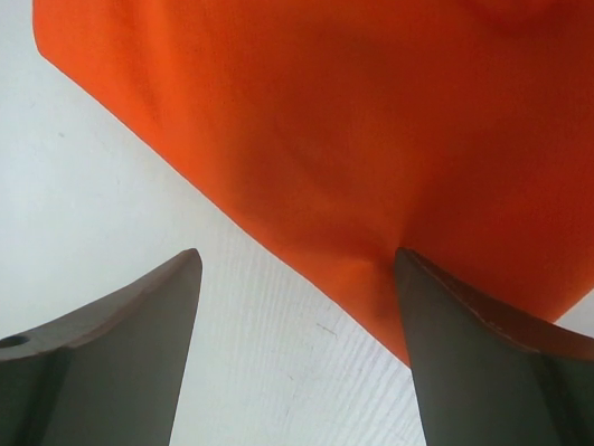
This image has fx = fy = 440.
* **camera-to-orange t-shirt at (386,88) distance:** 0.132 m.
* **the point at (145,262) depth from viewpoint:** 0.241 m.
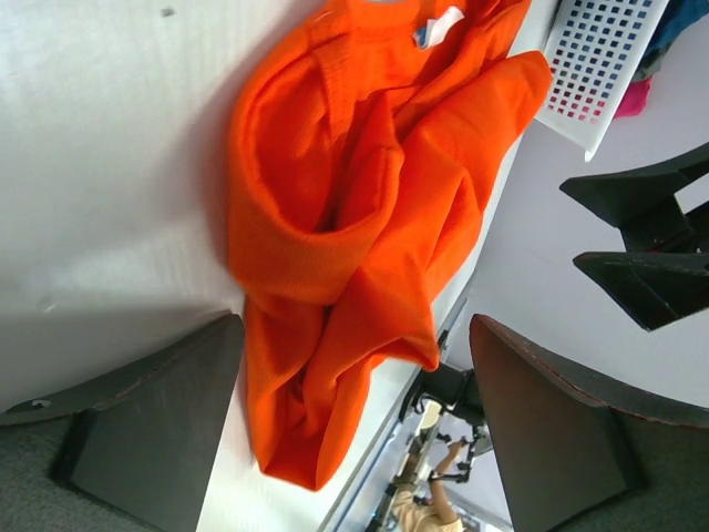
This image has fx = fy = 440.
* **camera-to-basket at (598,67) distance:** 0.511 m.
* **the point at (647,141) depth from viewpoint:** 0.688 m.
